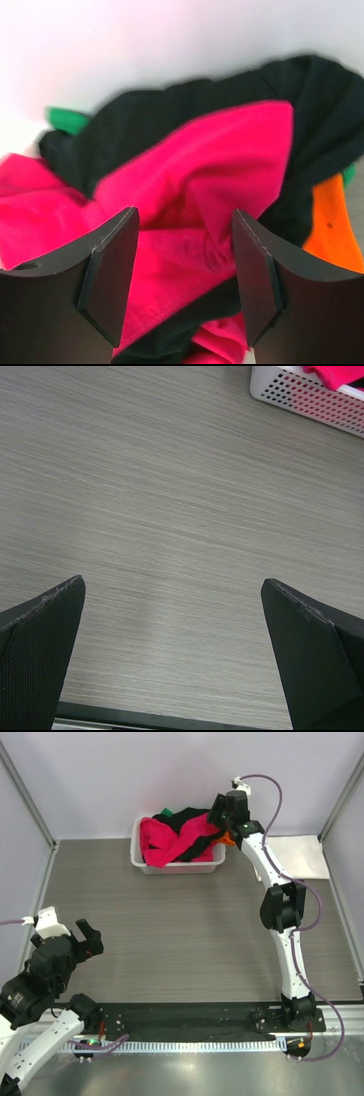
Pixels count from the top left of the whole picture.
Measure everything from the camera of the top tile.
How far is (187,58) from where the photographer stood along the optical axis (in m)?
0.217

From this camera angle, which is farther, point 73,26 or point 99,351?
point 73,26

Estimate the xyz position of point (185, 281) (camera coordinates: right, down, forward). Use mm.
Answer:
(2, 56, 169)

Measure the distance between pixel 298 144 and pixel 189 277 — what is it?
9.9 cm

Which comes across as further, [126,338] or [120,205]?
[120,205]

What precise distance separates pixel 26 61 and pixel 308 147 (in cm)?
21.3

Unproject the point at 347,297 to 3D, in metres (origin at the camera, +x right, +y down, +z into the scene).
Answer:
(0.026, 0.018, 0.046)

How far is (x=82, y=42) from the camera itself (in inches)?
8.06

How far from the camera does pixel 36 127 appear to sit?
34.2 cm

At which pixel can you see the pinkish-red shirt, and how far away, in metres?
(195, 189), 0.154 metres

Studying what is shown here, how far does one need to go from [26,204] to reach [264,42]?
25.4cm

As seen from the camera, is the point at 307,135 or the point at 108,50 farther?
the point at 108,50

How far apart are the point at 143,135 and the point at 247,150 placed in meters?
0.105

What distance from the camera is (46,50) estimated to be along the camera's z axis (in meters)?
0.215

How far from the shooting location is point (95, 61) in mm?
224

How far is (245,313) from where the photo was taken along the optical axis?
0.113 m

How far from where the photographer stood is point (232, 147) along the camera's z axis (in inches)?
6.09

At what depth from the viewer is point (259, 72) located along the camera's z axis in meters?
0.209
